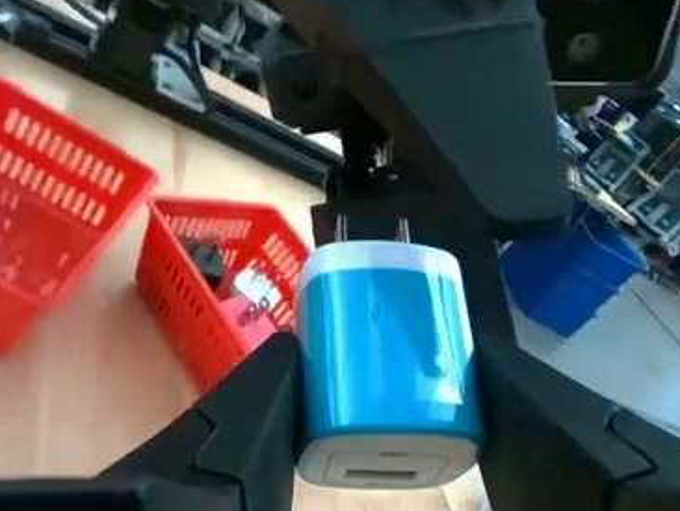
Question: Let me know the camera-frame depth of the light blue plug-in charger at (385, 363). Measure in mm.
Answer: 89 millimetres.

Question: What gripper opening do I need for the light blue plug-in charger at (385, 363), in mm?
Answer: 27 millimetres.

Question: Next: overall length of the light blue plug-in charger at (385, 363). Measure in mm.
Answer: 42 millimetres.

